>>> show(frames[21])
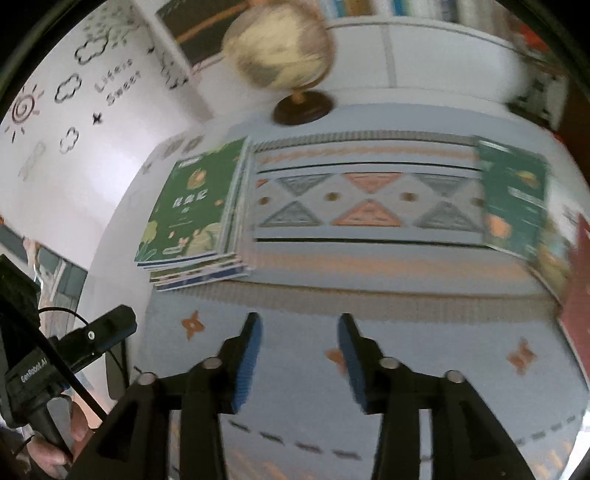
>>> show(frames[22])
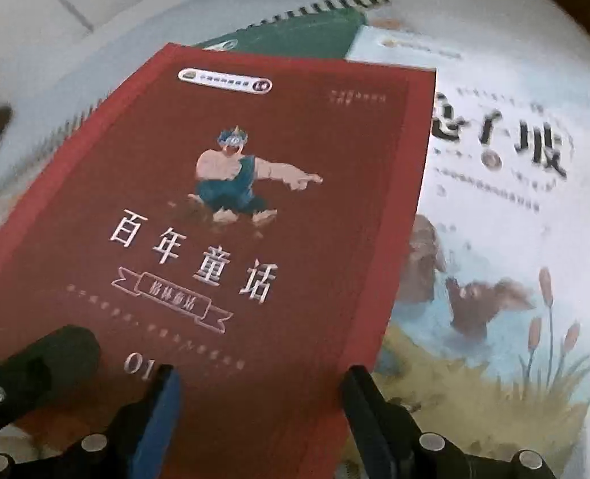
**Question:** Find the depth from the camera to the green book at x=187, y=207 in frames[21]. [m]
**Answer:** 0.299 m

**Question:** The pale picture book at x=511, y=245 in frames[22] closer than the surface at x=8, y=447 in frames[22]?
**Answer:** yes

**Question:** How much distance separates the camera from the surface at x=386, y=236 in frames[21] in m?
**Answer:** 0.238 m

